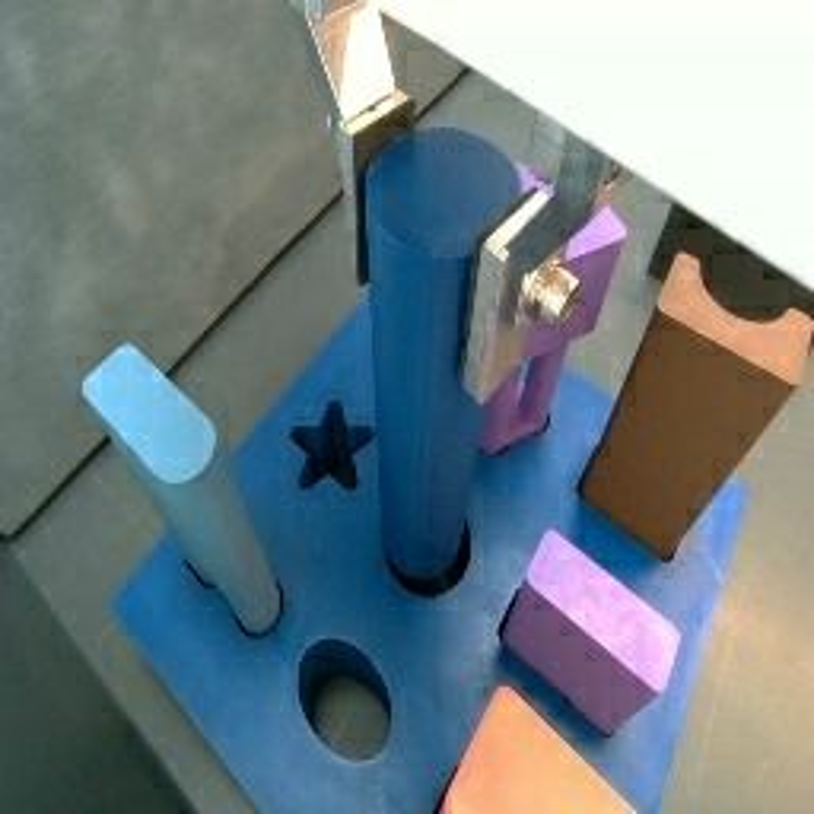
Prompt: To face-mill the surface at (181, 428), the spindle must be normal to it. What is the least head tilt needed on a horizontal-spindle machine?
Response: 90 deg.

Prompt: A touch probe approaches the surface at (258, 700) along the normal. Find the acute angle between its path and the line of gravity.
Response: 1 deg.

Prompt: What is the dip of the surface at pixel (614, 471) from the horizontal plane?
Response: 90 deg.

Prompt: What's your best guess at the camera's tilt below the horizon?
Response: 53 deg.

